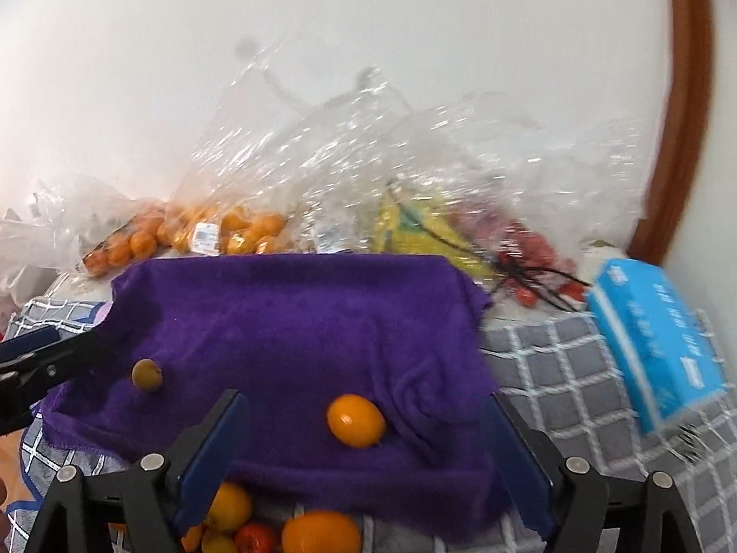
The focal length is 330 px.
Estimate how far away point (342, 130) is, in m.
0.326
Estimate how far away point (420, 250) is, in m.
0.321
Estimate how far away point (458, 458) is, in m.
0.181
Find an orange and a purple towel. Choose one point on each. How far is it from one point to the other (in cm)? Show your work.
Orange: at (357, 422), depth ≈ 19.3 cm
Purple towel: at (297, 331), depth ≈ 28.1 cm
Gap in the image plane ≈ 7.2 cm
Depth gap = 28.1 - 19.3 = 8.8 cm
Distance = √(gap in the image plane² + depth gap²) = √(7.2² + 8.8²) = 11.4 cm
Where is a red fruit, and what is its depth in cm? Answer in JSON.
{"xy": [257, 541], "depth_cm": 14.4}
